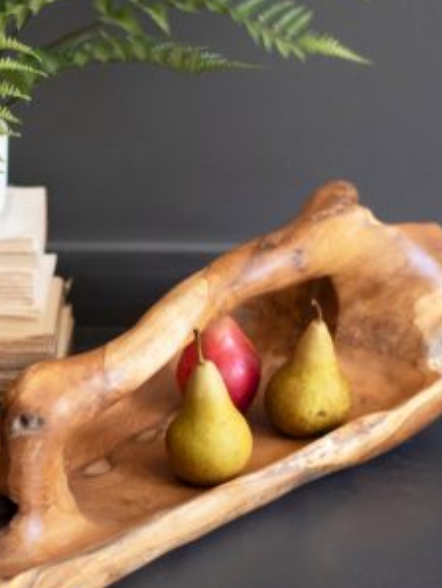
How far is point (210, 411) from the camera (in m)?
1.231
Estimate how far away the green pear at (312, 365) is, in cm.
131.2
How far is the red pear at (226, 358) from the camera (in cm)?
134.6
